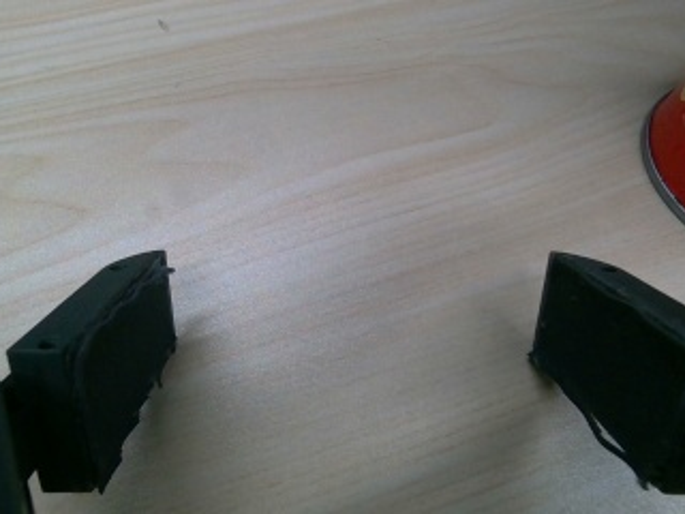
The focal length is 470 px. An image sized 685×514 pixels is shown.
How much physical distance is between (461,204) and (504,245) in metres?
0.01

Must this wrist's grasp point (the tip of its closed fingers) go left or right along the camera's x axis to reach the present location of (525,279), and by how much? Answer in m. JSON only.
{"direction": "right", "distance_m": 0.040}

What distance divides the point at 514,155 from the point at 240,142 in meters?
0.08

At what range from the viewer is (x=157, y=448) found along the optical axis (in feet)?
0.30

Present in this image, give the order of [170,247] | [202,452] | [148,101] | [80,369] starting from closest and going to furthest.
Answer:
[80,369] < [202,452] < [170,247] < [148,101]

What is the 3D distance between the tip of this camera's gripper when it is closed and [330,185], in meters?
0.03

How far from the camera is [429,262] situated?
0.375 feet

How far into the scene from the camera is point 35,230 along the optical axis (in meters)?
0.11

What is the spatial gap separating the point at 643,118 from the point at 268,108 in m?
0.11

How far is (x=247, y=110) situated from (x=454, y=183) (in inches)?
2.49

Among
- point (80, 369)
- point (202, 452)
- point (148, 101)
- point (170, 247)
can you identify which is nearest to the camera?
point (80, 369)

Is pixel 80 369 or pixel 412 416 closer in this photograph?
pixel 80 369

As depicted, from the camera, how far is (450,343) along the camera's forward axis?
105 mm

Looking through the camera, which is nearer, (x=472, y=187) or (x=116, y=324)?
(x=116, y=324)

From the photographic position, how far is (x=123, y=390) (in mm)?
68

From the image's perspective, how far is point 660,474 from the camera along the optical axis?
0.07 metres

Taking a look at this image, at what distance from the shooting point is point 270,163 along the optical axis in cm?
12.6

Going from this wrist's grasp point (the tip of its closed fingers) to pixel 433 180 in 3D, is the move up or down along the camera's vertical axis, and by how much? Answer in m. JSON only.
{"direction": "up", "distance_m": 0.028}

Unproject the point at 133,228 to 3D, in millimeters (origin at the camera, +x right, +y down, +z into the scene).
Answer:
(-53, -7, 115)

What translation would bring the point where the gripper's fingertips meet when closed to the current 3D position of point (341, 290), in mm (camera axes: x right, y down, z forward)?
(-4, 0, -4)

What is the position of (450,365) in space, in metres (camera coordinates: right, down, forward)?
(0.023, 0.024, 0.103)

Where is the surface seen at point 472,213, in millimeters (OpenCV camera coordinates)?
(33, -11, 122)

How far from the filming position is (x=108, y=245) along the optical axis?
112 mm

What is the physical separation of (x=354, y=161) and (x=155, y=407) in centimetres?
7.9

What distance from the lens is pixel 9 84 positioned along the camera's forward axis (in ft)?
0.45

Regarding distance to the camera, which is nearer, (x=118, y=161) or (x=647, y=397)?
(x=647, y=397)

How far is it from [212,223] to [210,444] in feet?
0.17
